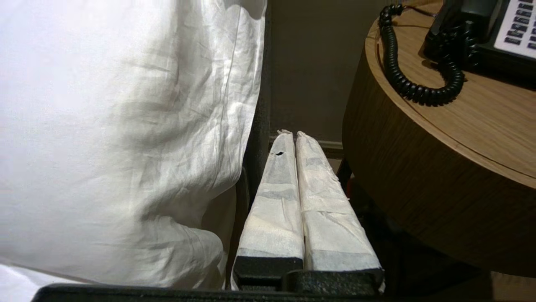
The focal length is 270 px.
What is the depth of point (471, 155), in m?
0.244
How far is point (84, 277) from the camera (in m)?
0.183
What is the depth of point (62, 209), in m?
0.170
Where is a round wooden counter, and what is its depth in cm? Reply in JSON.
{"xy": [418, 176], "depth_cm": 29.2}
